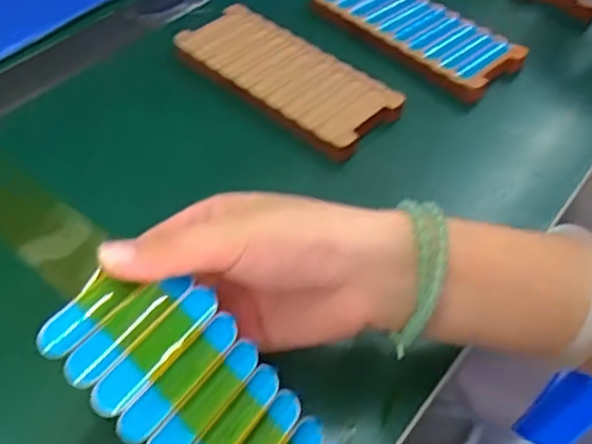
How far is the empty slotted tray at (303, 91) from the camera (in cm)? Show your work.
Edge pixels: (181, 31), (366, 133)
Physical size ≈ 15.9 cm
Apparent size = sqrt((366 - 181)^2 + (133 - 31)^2) = 211 px
Focal length ≈ 650 px
Distance from the camera = focal length * physical size / apparent size = 650 * 15.9 / 211 = 49.0 cm
